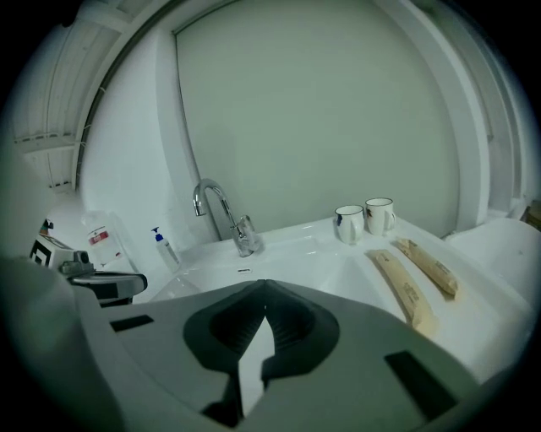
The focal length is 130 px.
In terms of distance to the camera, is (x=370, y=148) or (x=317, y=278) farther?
(x=370, y=148)

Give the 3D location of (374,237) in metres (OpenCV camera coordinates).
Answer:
(0.289, 0.058, 0.295)

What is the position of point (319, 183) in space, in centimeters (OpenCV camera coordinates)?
(20.2, -13.6, 49.3)

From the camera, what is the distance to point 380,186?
0.443m

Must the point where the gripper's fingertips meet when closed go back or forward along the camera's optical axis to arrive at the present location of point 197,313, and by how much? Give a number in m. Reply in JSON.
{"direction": "back", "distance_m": 0.057}

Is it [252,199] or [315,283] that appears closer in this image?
[315,283]

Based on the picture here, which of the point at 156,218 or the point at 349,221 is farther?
the point at 156,218

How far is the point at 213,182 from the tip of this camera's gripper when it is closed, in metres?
0.275

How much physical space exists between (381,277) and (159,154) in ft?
2.655

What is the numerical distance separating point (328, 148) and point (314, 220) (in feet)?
1.010

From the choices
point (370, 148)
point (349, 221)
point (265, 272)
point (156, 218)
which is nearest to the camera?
point (349, 221)

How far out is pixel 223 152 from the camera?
0.521 m

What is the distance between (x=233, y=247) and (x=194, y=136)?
1.873 feet

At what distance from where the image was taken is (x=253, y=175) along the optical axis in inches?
20.85

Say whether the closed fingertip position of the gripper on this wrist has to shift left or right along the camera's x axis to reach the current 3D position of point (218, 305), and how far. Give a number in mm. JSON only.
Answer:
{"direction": "left", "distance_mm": 23}

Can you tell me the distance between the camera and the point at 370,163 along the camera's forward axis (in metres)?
0.427

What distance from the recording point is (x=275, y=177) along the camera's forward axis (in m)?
0.517

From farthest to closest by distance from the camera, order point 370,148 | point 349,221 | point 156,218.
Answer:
1. point 156,218
2. point 370,148
3. point 349,221

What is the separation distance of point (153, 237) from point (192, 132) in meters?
0.529

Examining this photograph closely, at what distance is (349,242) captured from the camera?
0.316 metres

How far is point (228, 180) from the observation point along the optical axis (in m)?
0.555

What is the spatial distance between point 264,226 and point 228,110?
22.15 inches

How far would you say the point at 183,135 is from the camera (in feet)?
1.670

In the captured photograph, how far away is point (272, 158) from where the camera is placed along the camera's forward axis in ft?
1.626

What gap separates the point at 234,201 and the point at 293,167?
0.302 metres

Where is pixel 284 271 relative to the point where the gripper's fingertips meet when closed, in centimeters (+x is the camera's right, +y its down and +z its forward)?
(4.8, 9.8, 22.9)

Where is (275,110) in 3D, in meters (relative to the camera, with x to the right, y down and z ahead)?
(0.026, -0.437, 0.433)
